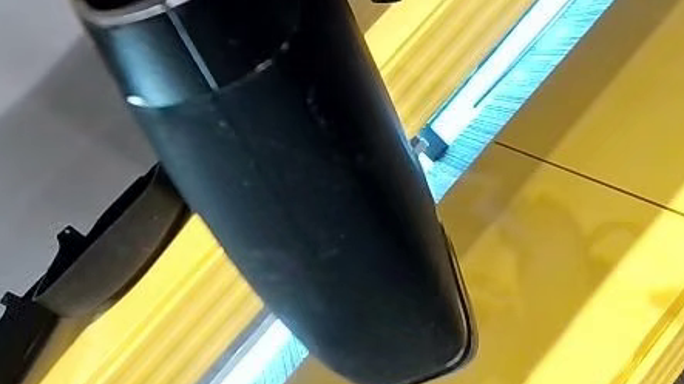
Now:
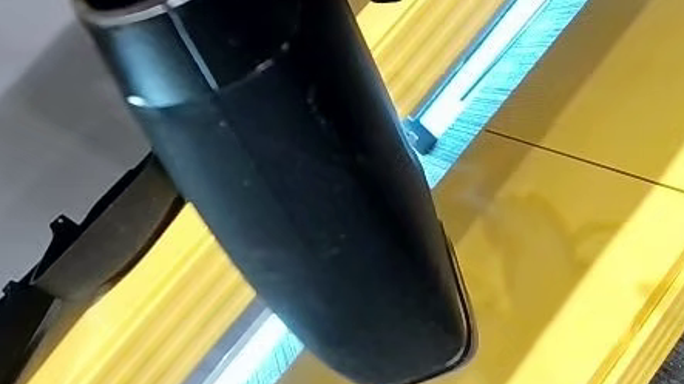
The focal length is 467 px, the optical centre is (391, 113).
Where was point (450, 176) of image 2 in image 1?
[459, 185]
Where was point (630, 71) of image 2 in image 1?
[644, 88]
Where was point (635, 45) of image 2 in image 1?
[650, 61]
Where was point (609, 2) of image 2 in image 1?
[625, 14]
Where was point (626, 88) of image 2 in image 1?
[639, 106]
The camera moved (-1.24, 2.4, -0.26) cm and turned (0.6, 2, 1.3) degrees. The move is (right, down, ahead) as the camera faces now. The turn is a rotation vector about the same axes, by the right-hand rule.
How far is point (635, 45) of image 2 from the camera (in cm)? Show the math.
Match in image 1: (650, 61)
Lens distortion: small
Corrected for the turn = (650, 61) rotated by (-0.6, -2, -1.3) degrees = (628, 61)
Parallax in y = 61 - 45 = 16 px
Pixels from centre = 61 - 113 = -52 px
Depth = (focal length × move down - pixels from centre × move ahead) / parallax = (467 × 2.4 - (-52) × (-0.26)) / 16 = (1120.8 - 13.52) / 16 = 1107.28 / 16 = 69.2 cm
